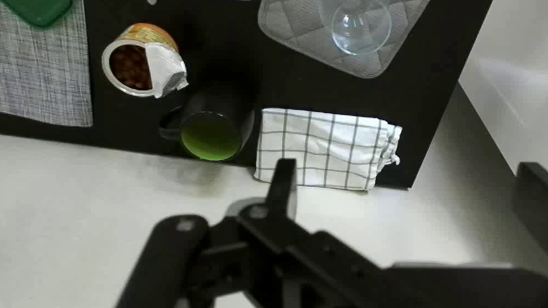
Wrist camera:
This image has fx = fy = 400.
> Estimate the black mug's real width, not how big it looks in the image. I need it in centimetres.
9.7
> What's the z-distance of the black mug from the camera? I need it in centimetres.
54.5
